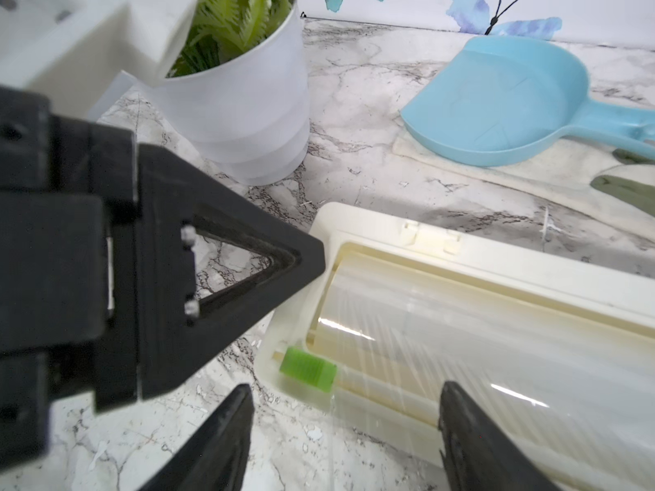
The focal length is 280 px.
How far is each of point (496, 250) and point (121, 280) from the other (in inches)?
5.69

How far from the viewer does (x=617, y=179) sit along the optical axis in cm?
20.0

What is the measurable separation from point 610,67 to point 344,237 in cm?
34.3

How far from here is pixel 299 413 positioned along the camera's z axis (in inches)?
7.03

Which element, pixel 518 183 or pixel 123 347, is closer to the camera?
pixel 123 347

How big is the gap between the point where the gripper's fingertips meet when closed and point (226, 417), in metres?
0.037

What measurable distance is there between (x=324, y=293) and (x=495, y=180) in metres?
0.178

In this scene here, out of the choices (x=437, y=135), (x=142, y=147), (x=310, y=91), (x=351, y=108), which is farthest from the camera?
(x=310, y=91)

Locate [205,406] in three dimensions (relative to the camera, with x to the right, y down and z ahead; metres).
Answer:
(-0.082, 0.102, 0.190)

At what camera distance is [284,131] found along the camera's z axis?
217 millimetres

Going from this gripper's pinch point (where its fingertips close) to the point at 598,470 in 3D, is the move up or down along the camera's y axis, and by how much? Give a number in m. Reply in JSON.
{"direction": "down", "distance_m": 0.026}

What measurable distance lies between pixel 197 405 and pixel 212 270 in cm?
9.4

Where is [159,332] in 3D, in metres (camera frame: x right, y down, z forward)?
(-0.045, 0.022, 0.077)

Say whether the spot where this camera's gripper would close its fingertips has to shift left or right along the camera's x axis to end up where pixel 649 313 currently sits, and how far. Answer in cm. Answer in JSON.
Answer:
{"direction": "right", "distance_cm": 12.8}

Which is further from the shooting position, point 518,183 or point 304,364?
point 518,183

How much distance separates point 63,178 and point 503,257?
15.9 centimetres

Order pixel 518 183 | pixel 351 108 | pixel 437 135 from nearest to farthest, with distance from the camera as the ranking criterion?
pixel 518 183, pixel 437 135, pixel 351 108

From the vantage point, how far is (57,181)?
68 mm

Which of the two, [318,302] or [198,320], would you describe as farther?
[318,302]

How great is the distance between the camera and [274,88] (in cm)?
18.6

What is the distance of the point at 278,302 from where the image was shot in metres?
0.111

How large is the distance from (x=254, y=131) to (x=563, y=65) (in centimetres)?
27.4

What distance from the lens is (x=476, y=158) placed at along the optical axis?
0.221 metres

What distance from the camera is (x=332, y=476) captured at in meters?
0.161

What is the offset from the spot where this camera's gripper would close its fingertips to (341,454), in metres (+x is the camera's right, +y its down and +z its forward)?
(0.004, 0.066, 0.069)

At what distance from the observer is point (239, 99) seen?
0.177 m

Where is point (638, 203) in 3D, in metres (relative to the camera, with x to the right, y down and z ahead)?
(0.225, -0.029, 0.190)
